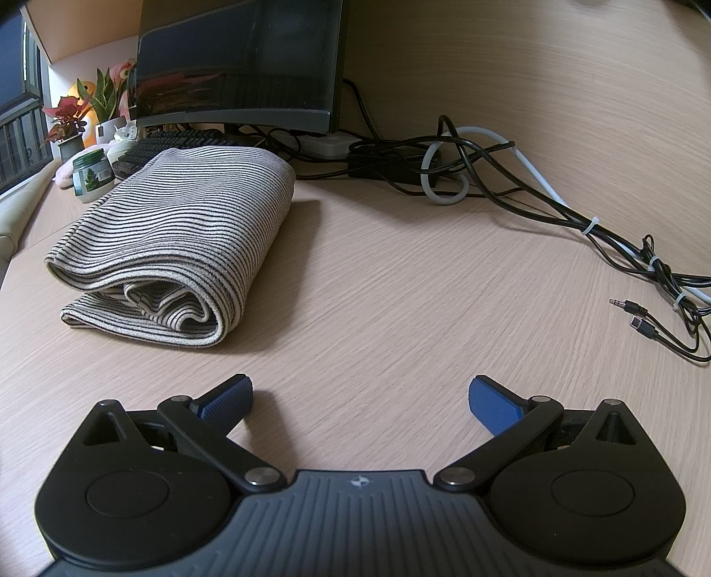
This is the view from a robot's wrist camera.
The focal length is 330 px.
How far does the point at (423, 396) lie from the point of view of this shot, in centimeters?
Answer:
14.7 centimeters
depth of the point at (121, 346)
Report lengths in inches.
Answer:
6.3 inches
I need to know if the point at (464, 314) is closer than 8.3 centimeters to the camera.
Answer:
no
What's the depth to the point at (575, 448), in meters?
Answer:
0.057 meters
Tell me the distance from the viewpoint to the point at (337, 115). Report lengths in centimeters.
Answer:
21.2 centimeters
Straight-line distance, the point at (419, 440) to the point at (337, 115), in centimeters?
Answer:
21.4 centimeters
